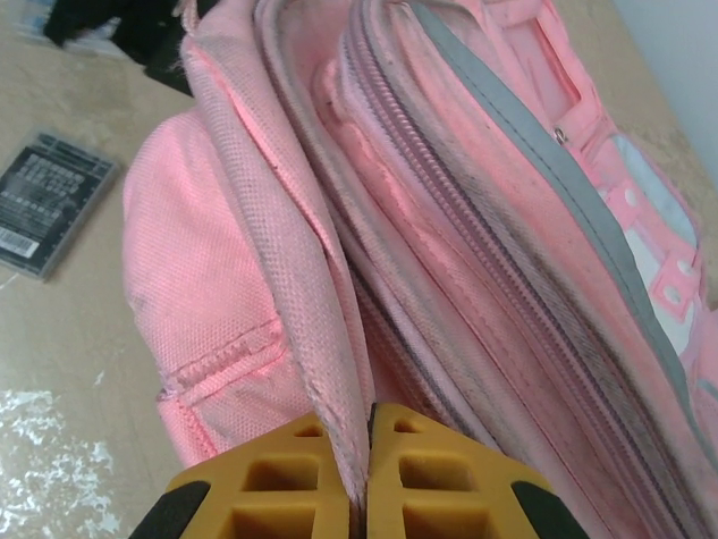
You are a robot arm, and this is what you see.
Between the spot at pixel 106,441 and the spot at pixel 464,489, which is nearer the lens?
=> the spot at pixel 464,489
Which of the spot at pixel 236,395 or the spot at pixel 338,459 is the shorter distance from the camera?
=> the spot at pixel 338,459
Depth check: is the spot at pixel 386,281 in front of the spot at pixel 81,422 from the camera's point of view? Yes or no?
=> yes
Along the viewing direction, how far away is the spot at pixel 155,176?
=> 10.7 cm
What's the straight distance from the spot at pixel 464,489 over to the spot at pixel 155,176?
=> 9.4 cm
